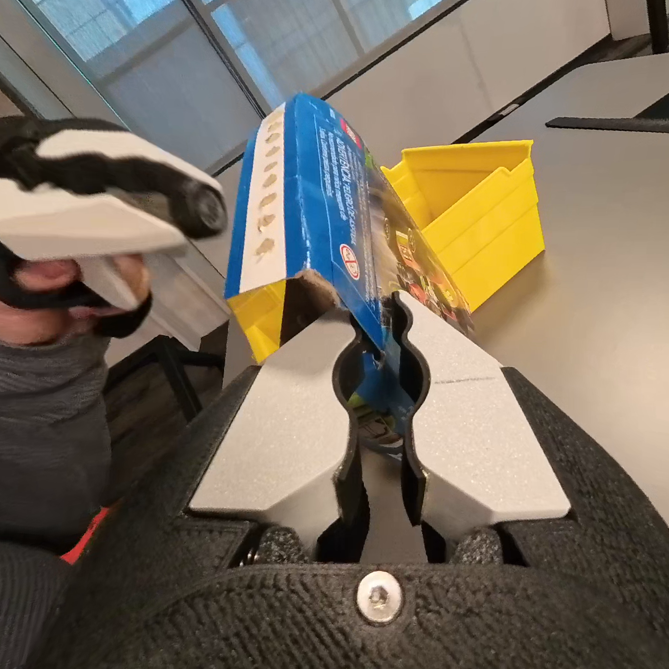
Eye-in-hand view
<question>How far is the blue box at (301, 190) from where the picture was taken? (in inches)</question>
<answer>About 4.8in.</answer>
<question>How much extra depth does the surface at (648, 2) have over the surface at (274, 500)? (in inches)</question>
<answer>About 19.9in.</answer>
<question>please estimate depth for the surface at (387, 7)
(in inches)</question>
<answer>About 95.4in.</answer>
<question>Taking 9in as the threshold, is the yellow bin at (487, 215) beyond it from the camera? (yes/no)</question>
<answer>Yes.</answer>
<question>What's the as-the-crow-flies distance from the yellow bin at (487, 215) to the blue box at (301, 190)? (in inches)</question>
<answer>About 8.9in.</answer>
